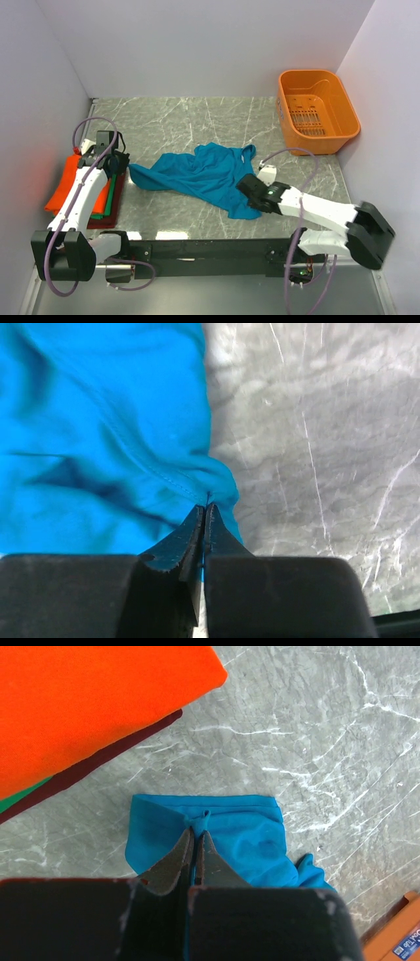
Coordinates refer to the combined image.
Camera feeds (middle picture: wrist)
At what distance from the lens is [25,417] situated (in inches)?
6.10

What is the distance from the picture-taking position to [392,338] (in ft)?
0.479

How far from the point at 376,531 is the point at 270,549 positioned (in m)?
0.076

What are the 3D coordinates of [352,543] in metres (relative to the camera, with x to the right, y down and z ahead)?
(0.098, 0.046, 0.183)

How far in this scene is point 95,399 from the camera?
0.502ft

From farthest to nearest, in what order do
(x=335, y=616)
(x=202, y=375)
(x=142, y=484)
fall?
(x=142, y=484), (x=202, y=375), (x=335, y=616)

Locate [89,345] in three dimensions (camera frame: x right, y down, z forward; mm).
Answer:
(-70, -75, 143)

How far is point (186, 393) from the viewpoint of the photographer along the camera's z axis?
148mm

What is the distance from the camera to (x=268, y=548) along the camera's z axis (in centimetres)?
18.5

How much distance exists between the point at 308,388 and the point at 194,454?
0.260 feet

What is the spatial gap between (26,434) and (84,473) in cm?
4.1

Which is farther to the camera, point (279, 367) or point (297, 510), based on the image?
point (297, 510)

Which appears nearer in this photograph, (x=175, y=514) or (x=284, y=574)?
(x=284, y=574)

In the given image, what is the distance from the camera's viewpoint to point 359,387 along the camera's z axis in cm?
15.4

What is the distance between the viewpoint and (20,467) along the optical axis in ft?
0.528

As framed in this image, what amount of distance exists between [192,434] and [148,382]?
0.127 ft

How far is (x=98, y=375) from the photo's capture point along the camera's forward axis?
148 mm
